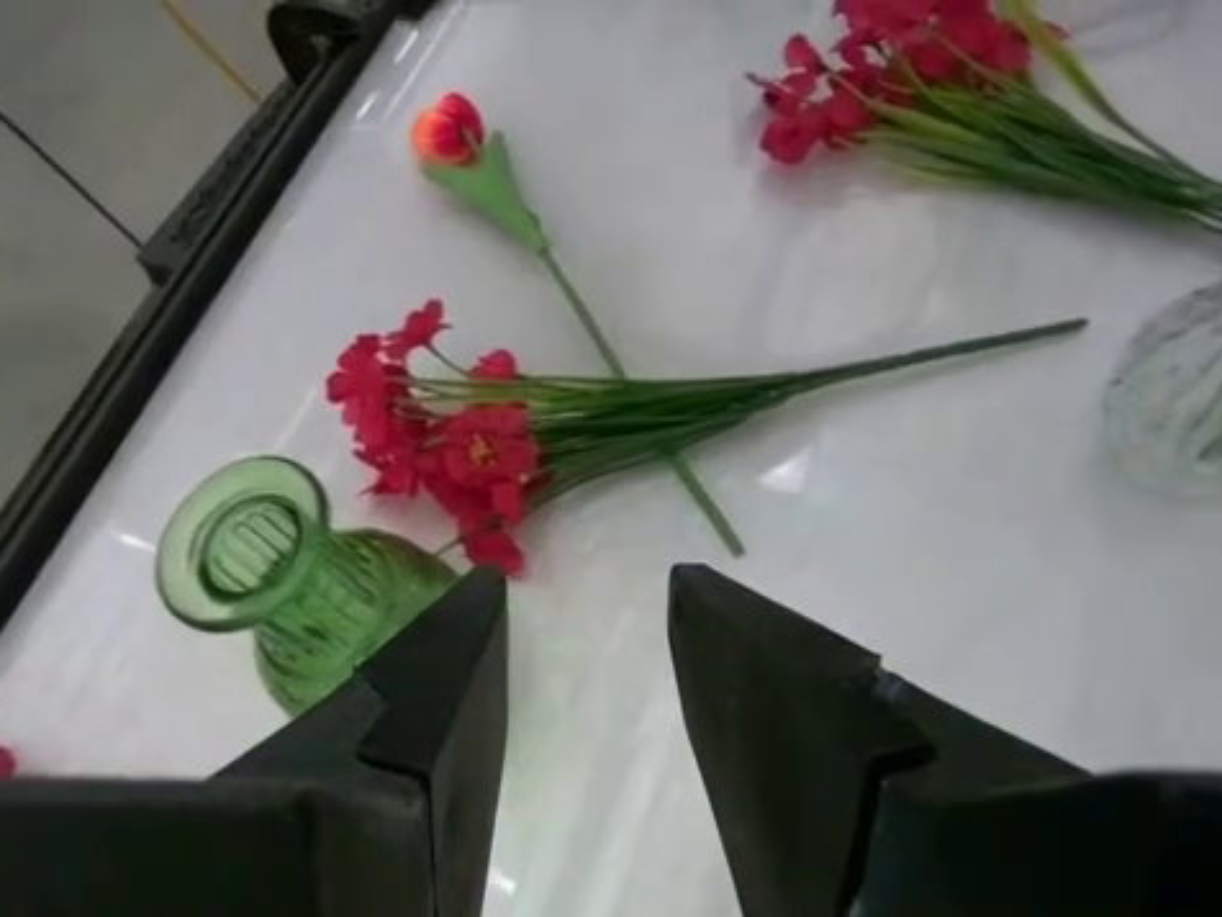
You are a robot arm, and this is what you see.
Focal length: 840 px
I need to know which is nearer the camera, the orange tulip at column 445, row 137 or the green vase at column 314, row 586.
The green vase
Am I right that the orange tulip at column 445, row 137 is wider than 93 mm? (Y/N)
N
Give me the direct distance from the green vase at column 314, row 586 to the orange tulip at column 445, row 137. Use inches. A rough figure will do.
13 in
